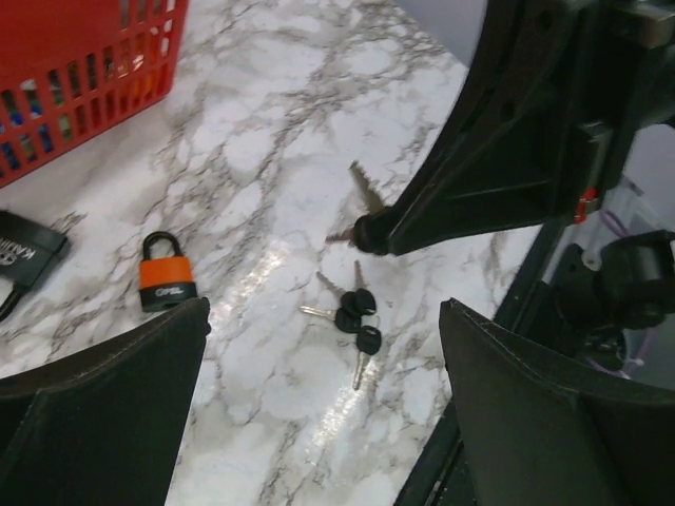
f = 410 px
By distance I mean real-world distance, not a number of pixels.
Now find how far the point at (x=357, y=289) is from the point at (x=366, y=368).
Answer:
Roughly 0.080 m.
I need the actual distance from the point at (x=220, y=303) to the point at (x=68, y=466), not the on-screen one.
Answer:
Roughly 0.308 m.
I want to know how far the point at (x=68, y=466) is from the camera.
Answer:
Roughly 0.073 m.
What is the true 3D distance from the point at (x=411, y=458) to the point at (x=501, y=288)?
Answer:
Roughly 0.229 m.
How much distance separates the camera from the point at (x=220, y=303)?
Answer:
Roughly 0.376 m.
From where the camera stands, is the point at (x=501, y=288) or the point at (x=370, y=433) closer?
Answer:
The point at (x=370, y=433).
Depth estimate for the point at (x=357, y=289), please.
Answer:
Roughly 0.428 m.
